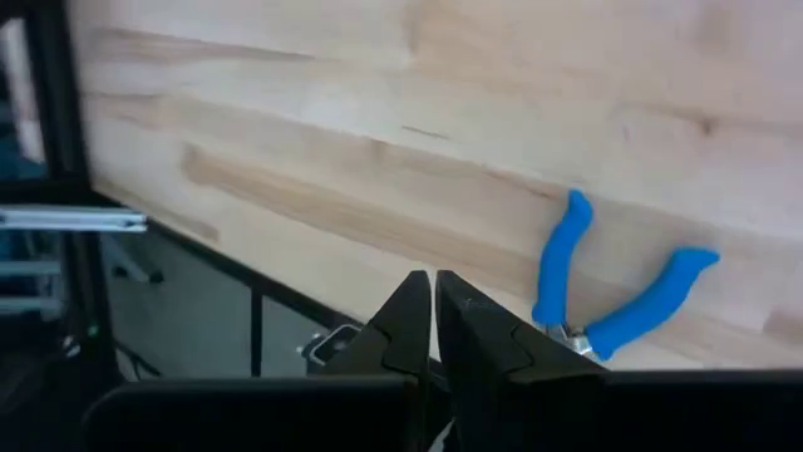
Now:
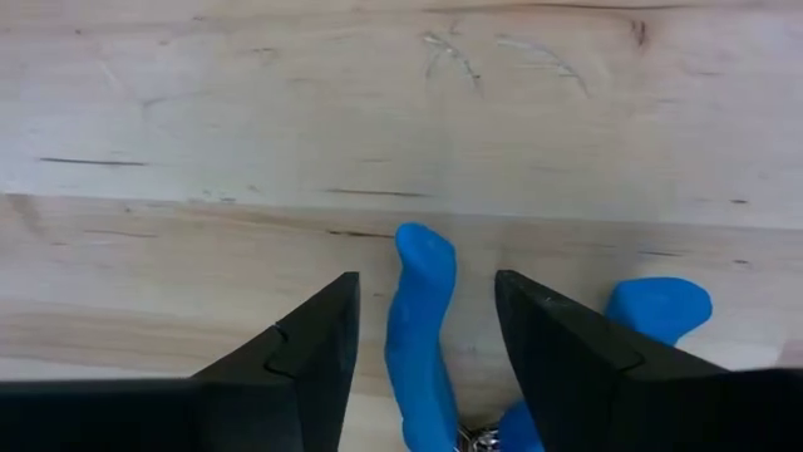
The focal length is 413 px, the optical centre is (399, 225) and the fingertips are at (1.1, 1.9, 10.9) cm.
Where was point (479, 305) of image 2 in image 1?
[601, 250]
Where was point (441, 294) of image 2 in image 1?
[582, 228]
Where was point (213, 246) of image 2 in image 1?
[467, 186]
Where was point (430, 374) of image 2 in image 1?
[561, 280]
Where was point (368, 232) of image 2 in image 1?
[550, 195]
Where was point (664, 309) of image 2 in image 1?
[695, 257]
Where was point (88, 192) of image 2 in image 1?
[416, 147]
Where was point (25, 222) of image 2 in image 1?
[376, 155]
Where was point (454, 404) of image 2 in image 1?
[565, 307]
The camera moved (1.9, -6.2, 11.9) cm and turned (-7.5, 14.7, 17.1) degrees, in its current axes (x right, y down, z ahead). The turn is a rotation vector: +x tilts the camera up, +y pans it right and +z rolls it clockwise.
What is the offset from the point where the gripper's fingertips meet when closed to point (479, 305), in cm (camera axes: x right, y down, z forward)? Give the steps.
Match in image 1: (601, 250)
Lens distortion: small
Without the rotation = (601, 250) rotated by (7.5, -14.7, -17.1) degrees = (475, 156)
Shift in y = 156 - 305 = -149 px
Pixels from centre = 156 - 225 = -69 px
Depth = (focal length * move down - pixels from centre * move ahead) / shift = (413 * (-6.2) - (-69) * 11.9) / (-149) = (-2560.6 - (-821.1)) / (-149) = -1739.5 / (-149) = 11.7 cm
Right of the camera = (x - centre x) * depth / focal length = (479 - 399) * 11.7 / 413 = 2.3 cm
Down from the camera = (y - centre y) * depth / focal length = (305 - 225) * 11.7 / 413 = 2.3 cm
Offset = (right, down, depth) - fingertips = (2.3, 2.3, 11.7) - (1.1, 1.9, 10.9) = (1.2, 0.4, 0.8) cm
Between the fingers? maybe
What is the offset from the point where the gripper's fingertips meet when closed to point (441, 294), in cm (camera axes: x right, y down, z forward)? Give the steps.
Match in image 1: (582, 228)
Lens distortion: small
Without the rotation = (582, 228) rotated by (7.5, -14.7, -17.1) degrees = (454, 140)
Shift in y = 140 - 294 = -154 px
Pixels from centre = 140 - 225 = -85 px
Depth = (focal length * move down - pixels from centre * move ahead) / shift = (413 * (-6.2) - (-85) * 11.9) / (-154) = (-2560.6 - (-1011.5)) / (-154) = -1549.1 / (-154) = 10.1 cm
Right of the camera = (x - centre x) * depth / focal length = (441 - 399) * 10.1 / 413 = 1.0 cm
Down from the camera = (y - centre y) * depth / focal length = (294 - 225) * 10.1 / 413 = 1.7 cm
Offset = (right, down, depth) - fingertips = (1.0, 1.7, 10.1) - (1.1, 1.9, 10.9) = (-0.1, -0.2, -0.8) cm
Between the fingers? yes
